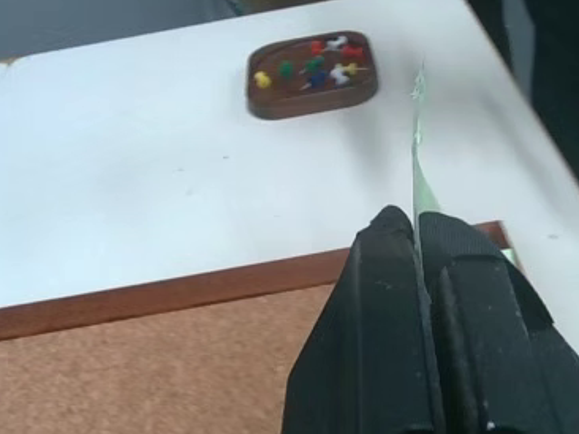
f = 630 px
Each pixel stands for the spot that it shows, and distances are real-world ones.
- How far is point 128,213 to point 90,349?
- They're about 106 millimetres apart.
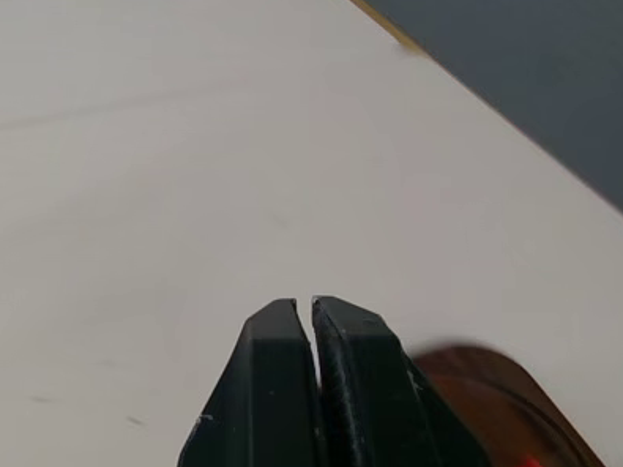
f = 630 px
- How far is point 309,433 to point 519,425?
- They're about 138 millimetres apart.
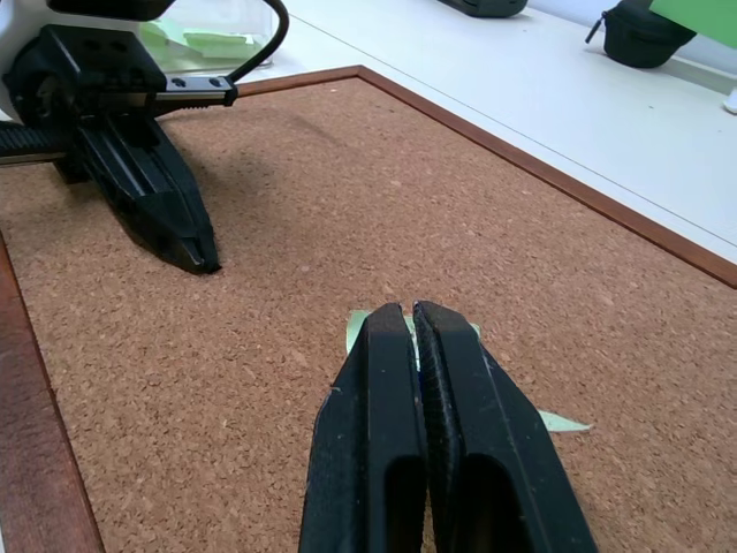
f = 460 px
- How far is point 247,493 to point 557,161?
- They're about 295 millimetres apart.
